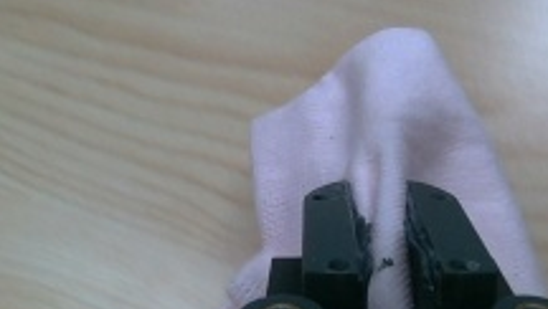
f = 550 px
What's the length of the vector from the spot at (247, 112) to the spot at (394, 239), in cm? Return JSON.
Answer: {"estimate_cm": 9.4}
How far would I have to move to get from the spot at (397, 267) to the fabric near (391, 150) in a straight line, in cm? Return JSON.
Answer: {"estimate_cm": 3.0}
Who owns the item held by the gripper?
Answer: The photo can't tell me who owns it.
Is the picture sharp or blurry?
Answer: The picture is rather blurry and low in detail.
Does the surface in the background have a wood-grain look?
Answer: Yes, it has a light wood-grain pattern.
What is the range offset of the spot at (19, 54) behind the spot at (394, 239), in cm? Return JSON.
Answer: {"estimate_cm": 11.7}
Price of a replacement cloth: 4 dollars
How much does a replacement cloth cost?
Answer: 4 dollars
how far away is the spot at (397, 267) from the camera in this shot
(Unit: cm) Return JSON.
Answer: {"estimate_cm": 8.9}
